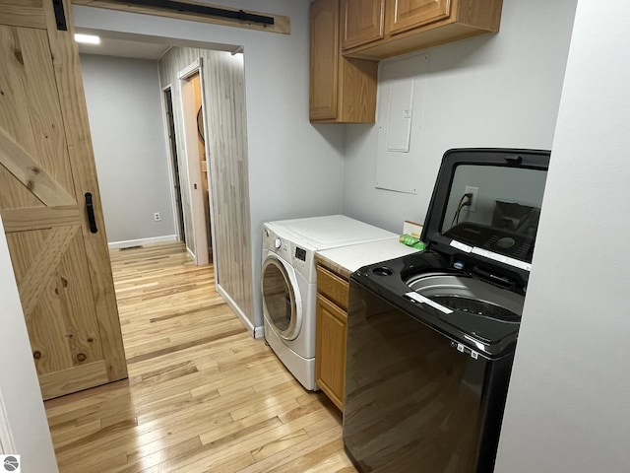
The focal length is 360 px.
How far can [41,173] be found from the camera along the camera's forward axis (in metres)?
1.79

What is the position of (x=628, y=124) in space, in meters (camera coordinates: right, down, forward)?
(0.51, -0.18, 0.58)

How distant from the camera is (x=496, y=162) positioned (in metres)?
1.42

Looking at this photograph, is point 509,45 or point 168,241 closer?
point 509,45

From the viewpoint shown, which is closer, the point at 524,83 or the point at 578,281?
the point at 578,281

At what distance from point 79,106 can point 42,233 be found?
0.67m

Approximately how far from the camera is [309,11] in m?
2.29

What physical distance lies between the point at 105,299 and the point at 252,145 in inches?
50.3

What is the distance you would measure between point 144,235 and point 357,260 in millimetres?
4156

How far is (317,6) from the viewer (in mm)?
2188

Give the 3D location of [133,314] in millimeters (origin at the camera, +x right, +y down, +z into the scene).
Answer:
(-1539, 663, 3027)

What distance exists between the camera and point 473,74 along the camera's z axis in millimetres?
1652

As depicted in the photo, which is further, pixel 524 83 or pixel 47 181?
pixel 47 181

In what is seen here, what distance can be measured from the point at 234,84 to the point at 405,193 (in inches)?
52.8

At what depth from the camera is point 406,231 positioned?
80.0 inches

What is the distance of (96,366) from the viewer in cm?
214

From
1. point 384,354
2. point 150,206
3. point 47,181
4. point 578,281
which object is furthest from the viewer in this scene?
point 150,206

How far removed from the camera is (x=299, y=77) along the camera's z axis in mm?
2375

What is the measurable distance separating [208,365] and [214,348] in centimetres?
20

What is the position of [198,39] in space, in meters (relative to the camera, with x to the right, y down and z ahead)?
(-0.67, -1.13, 2.05)

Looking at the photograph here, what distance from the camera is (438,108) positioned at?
185cm

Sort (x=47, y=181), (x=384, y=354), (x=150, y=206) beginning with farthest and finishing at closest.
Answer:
(x=150, y=206) → (x=47, y=181) → (x=384, y=354)

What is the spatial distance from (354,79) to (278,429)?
200 cm
